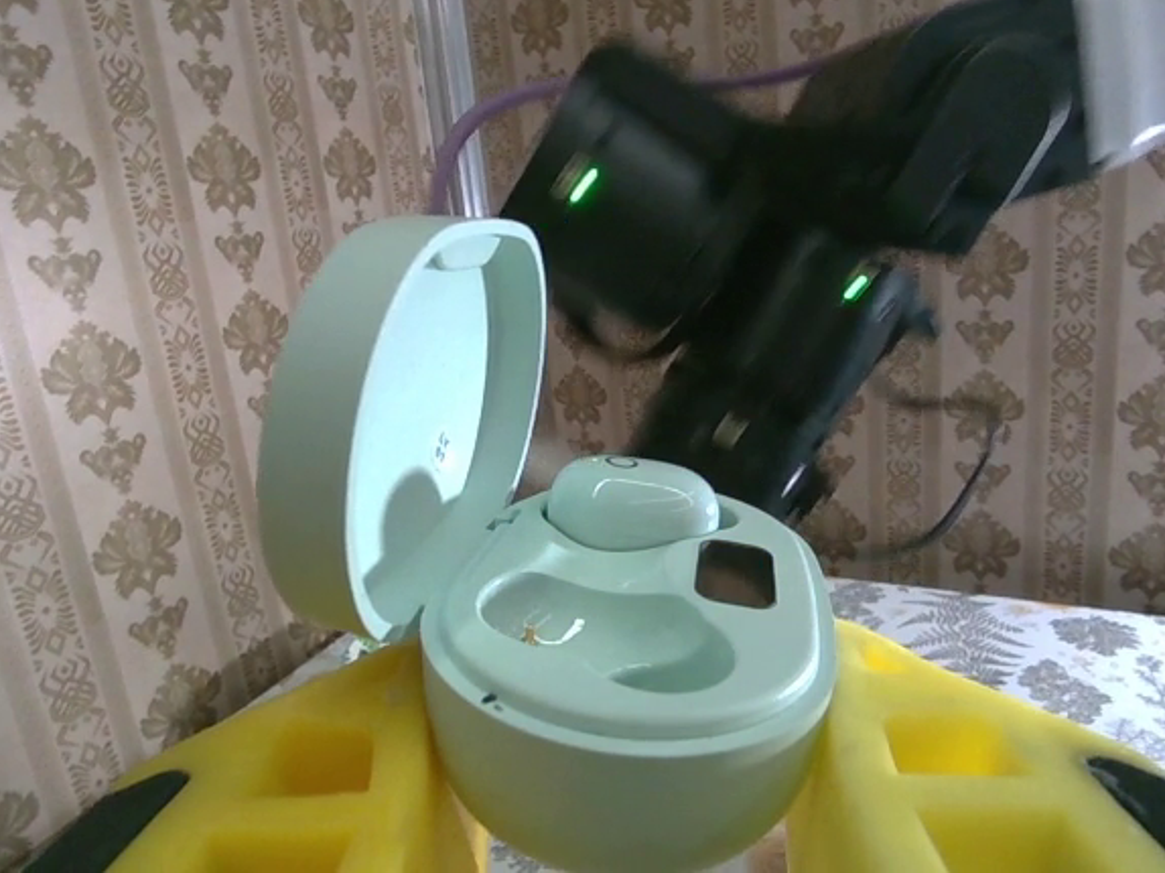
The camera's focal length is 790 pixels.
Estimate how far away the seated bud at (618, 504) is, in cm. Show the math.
True size: about 2.0 cm
Opposite edges: (549, 504), (717, 504)
Size in pixels = 717 - 549 = 168 px
Depth = focal length * true size / size in pixels = 790 * 2.0 / 168 = 9.4 cm
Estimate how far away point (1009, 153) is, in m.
0.205
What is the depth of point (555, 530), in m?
0.092
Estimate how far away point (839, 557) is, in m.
0.820
